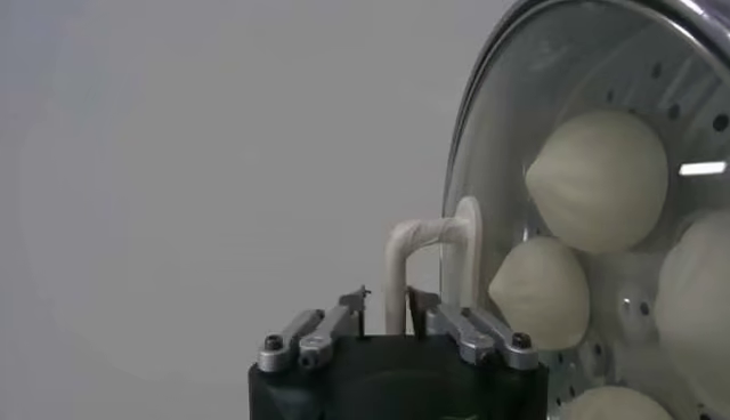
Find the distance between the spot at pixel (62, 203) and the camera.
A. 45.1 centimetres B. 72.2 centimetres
A
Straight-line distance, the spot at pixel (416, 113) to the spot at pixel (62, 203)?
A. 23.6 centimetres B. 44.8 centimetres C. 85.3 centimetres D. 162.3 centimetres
B
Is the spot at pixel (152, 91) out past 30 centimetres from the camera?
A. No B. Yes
B
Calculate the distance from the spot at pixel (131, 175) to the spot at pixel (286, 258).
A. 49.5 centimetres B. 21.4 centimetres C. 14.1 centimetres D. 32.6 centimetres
B
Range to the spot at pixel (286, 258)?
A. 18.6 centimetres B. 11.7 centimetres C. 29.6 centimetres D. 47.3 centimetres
D
